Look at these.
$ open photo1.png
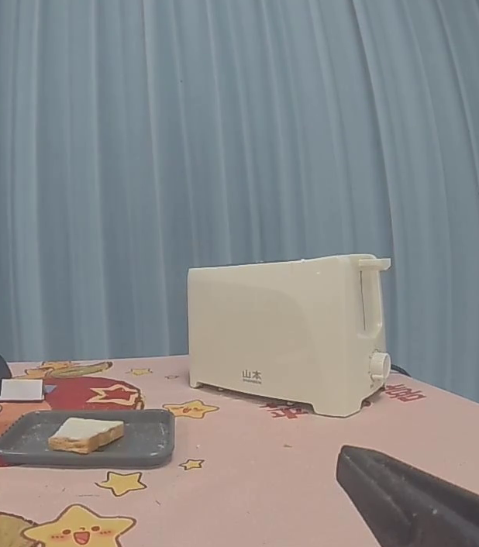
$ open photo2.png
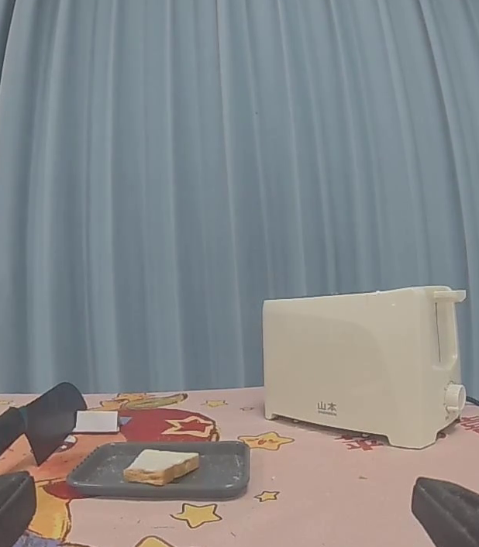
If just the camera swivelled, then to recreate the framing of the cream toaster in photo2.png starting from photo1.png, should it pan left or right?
left
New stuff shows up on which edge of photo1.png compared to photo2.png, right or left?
right
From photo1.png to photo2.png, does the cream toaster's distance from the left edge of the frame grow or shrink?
grow
